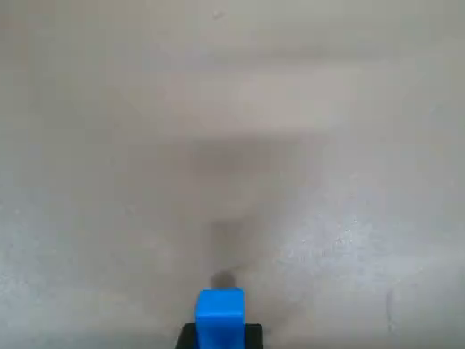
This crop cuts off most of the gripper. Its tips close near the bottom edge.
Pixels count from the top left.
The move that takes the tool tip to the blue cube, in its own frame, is 0.0 centimeters left, 2.0 centimeters up and 2.1 centimeters back.
